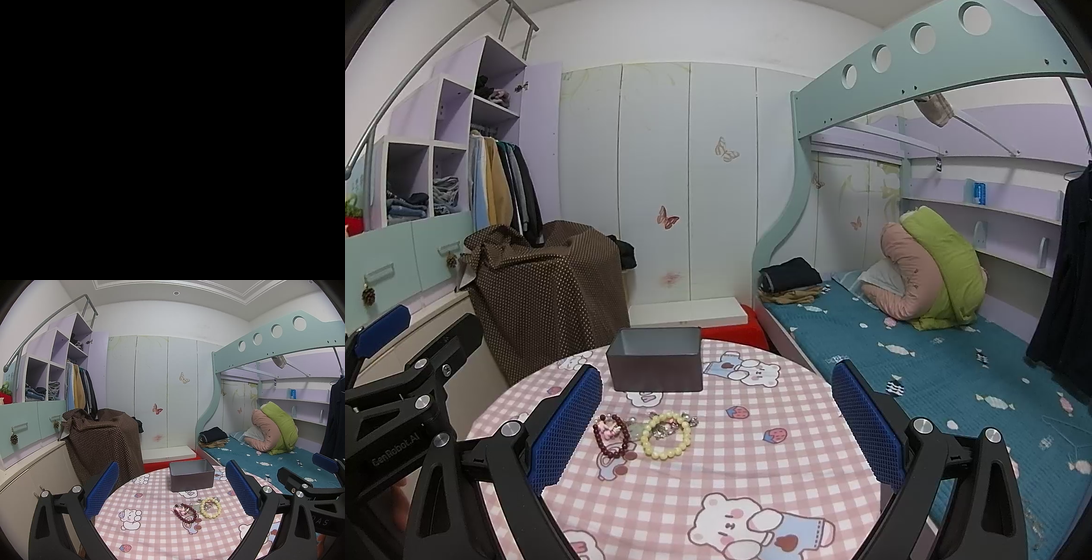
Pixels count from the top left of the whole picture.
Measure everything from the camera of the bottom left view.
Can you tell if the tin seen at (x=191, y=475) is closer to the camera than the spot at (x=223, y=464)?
yes
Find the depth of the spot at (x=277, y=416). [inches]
Close to 48.4 in.
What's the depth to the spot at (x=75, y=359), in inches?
That's 46.0 in.
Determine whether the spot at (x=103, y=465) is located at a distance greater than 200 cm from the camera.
no
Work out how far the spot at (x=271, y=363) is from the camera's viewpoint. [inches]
Looks like 59.8 in.
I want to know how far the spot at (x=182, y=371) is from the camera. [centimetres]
Looks like 161.7 cm.
